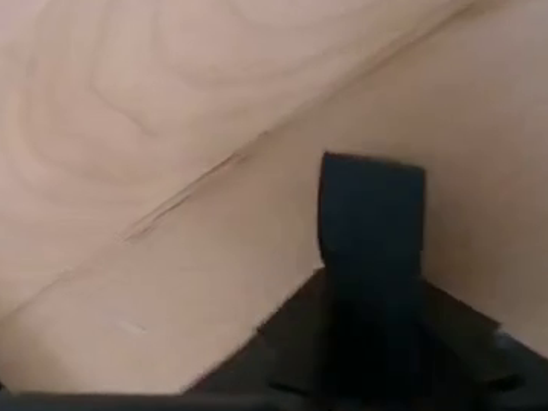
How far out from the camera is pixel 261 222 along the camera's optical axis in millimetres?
113

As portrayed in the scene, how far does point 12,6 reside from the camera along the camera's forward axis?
0.11 m

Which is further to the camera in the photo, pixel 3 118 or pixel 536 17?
pixel 3 118

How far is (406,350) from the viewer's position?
9.0 centimetres

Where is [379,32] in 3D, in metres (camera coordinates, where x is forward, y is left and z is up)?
(0.096, -0.021, 0.034)

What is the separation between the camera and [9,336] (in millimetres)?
142

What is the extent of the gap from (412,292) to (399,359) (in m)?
0.01

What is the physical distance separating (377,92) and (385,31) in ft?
0.04

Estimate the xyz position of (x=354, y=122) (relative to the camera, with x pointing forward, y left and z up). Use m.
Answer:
(0.102, -0.017, 0.017)

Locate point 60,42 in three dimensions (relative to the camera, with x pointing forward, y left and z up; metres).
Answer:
(0.113, 0.047, 0.036)

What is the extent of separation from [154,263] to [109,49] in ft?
0.16

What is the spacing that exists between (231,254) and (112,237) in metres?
0.03

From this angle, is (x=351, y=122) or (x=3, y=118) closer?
(x=351, y=122)

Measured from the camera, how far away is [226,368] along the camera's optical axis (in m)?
0.06

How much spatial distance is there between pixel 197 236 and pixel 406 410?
0.06m

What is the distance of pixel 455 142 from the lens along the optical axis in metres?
0.10

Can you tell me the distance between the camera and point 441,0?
9.1 cm

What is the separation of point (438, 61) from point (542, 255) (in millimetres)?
46

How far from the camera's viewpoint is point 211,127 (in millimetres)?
110

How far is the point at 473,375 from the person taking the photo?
0.208 feet

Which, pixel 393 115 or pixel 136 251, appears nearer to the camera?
pixel 393 115
